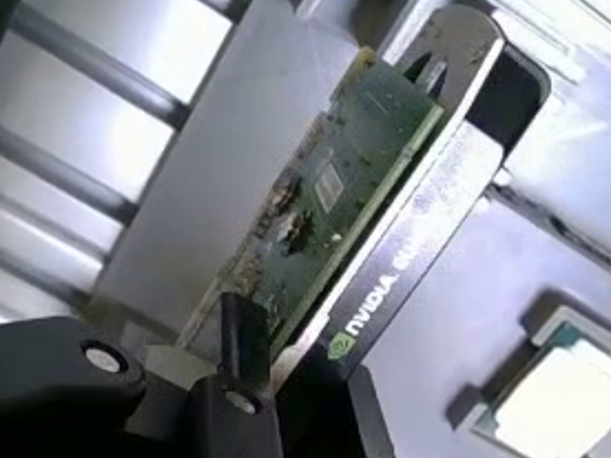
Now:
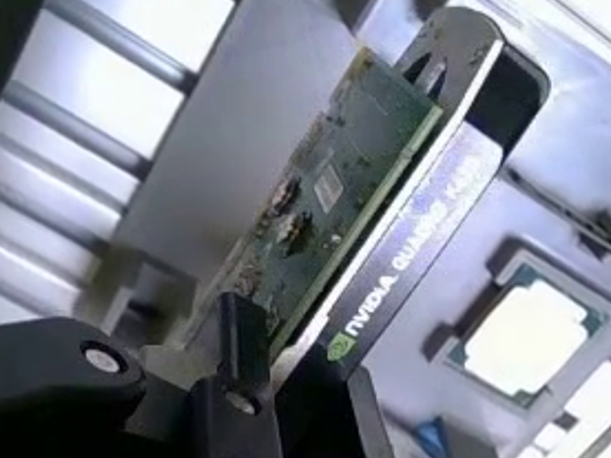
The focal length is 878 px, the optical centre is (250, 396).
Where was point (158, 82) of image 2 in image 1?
[144, 115]
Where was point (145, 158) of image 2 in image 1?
[129, 200]
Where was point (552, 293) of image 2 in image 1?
[596, 354]
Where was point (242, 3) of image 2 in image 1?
[241, 24]
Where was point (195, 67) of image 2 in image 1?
[187, 97]
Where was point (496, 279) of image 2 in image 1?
[533, 339]
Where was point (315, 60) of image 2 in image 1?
[323, 85]
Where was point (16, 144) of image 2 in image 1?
out of view
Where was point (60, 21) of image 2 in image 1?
[30, 44]
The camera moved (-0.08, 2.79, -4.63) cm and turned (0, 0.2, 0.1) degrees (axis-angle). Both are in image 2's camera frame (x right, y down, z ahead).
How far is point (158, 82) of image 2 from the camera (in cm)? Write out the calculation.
In image 1: (144, 115)
Lens distortion: small
Without the rotation = (144, 115) rotated by (0, -0.2, -0.1) degrees = (140, 115)
Shift in y = 115 - 82 = 33 px
Pixels from centre = 115 - 396 = -281 px
Depth = (focal length * move down - pixels from centre * move ahead) / shift = (878 * 2.79 - (-281) * (-4.63)) / 33 = (2449.62 - 1301.03) / 33 = 1148.59 / 33 = 34.8 cm
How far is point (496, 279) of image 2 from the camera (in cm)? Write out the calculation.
In image 1: (533, 339)
Lens distortion: small
Without the rotation = (533, 339) rotated by (0, -0.2, -0.1) degrees = (530, 339)
Shift in y = 339 - 279 = 60 px
Pixels from centre = 339 - 396 = -57 px
Depth = (focal length * move down - pixels from centre * move ahead) / shift = (878 * 2.79 - (-57) * (-4.63)) / 60 = (2449.62 - 263.91) / 60 = 2185.71 / 60 = 36.4 cm
